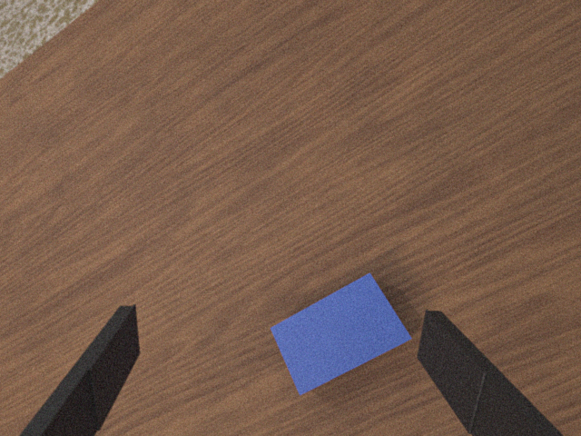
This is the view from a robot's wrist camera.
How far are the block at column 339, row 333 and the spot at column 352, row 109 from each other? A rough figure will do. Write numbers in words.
Twenty centimetres
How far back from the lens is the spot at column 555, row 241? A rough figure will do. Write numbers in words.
Twenty-two centimetres
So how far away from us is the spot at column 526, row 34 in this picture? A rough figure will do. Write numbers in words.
Twenty-eight centimetres
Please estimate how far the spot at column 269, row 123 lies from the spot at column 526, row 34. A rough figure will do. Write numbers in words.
Twenty-two centimetres
